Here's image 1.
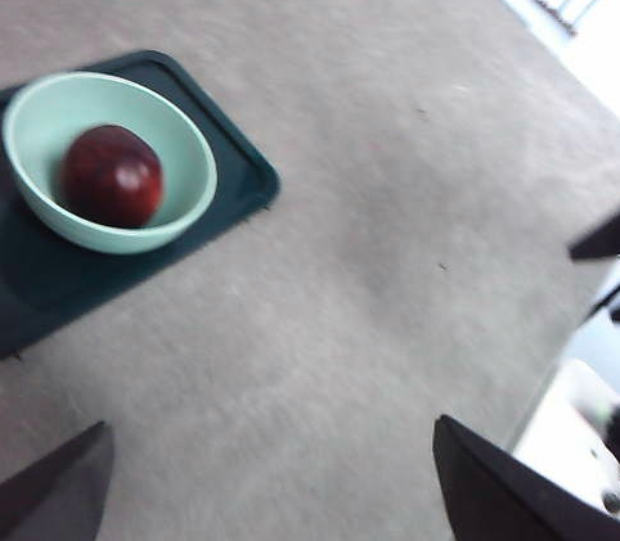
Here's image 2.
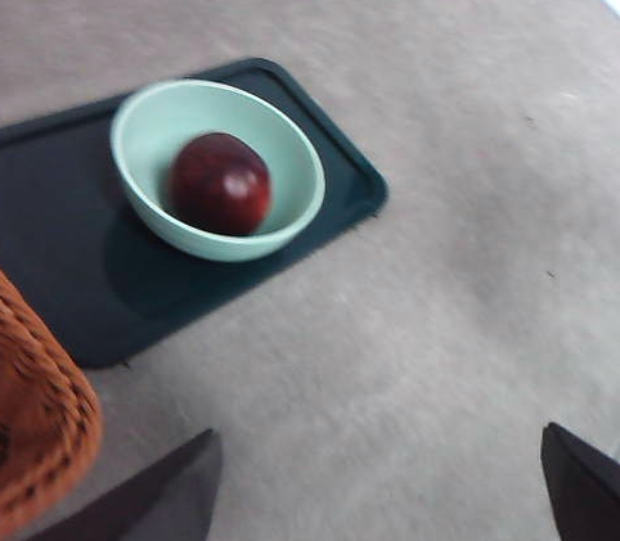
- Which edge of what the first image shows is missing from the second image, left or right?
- Right.
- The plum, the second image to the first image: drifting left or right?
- Left.
